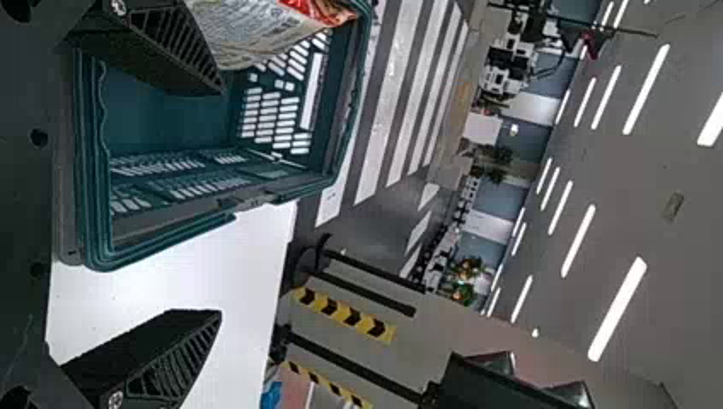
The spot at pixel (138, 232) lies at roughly 0.22 m from the camera.
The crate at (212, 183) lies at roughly 0.34 m from the camera.
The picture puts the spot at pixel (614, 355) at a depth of 3.51 m.
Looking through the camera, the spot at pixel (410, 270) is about 8.81 m away.
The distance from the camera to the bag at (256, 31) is 0.29 m.
